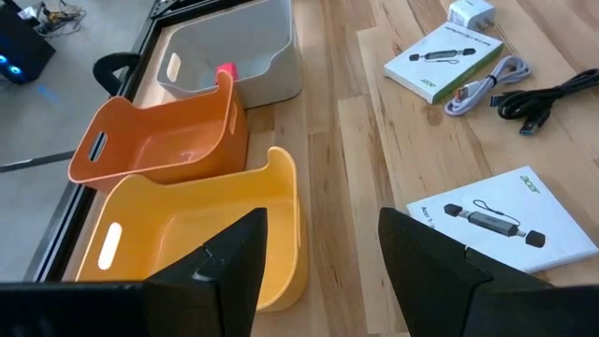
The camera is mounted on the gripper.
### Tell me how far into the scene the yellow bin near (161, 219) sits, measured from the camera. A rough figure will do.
roughly 14in

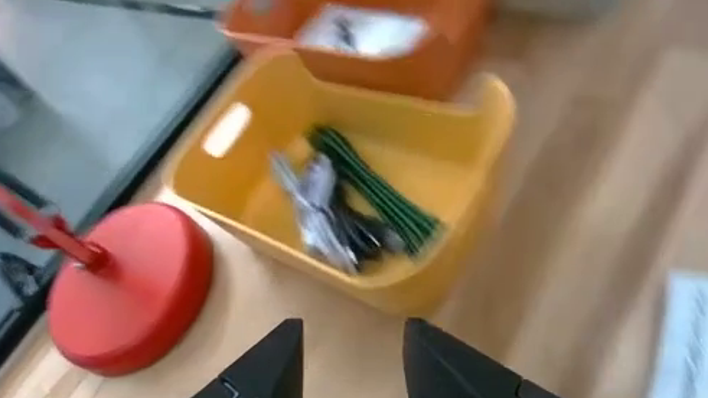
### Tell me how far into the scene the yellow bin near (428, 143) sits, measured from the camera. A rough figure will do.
roughly 13in

